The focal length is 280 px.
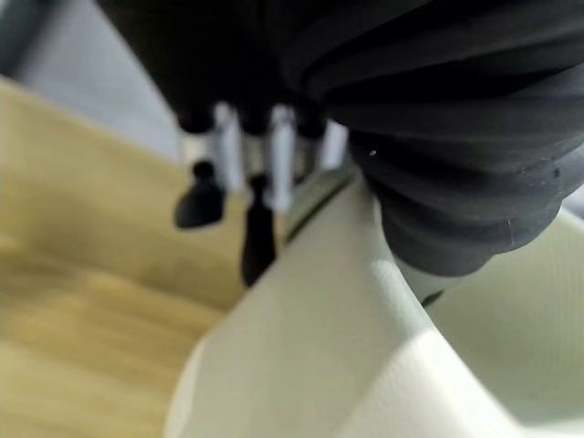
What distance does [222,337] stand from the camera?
0.13 m

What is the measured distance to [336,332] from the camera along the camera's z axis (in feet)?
0.24

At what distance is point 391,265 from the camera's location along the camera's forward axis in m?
0.07

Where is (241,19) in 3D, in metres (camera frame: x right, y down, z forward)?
(-0.013, -0.048, 0.064)

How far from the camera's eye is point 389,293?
67 mm

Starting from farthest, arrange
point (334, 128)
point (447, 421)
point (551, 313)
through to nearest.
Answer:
point (551, 313), point (334, 128), point (447, 421)

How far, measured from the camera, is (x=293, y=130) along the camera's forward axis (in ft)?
0.35

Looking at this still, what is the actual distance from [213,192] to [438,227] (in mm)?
83

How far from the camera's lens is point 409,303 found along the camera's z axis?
0.07 meters

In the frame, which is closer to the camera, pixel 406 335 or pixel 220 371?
pixel 406 335

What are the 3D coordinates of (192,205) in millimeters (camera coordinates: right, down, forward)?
(-44, -12, 118)

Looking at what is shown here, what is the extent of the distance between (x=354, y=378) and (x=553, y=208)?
2.68 inches

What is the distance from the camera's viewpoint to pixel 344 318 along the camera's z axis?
0.07m

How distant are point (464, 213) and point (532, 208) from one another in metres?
0.01

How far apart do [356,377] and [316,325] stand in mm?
18

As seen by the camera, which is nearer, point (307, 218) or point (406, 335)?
point (406, 335)

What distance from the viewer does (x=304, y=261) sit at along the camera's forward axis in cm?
9.1

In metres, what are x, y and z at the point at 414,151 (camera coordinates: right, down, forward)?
(0.029, -0.021, 0.072)

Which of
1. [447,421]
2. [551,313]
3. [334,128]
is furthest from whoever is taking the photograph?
[551,313]

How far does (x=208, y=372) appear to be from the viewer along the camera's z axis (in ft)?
0.43

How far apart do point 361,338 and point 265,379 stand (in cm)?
5.2

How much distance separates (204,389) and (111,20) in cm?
13.7

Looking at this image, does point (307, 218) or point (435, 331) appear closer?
point (435, 331)
